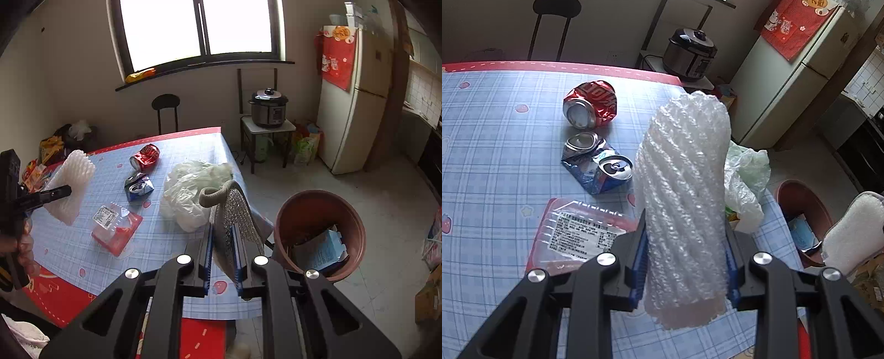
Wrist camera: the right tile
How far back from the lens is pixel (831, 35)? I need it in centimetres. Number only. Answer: 94.6
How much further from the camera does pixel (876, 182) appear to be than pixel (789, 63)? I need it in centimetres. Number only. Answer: 86.2
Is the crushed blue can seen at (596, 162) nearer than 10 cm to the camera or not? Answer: No
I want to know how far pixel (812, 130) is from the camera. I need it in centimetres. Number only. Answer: 267.8
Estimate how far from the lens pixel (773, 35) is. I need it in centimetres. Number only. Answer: 127.5
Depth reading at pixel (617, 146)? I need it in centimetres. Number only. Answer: 39.8
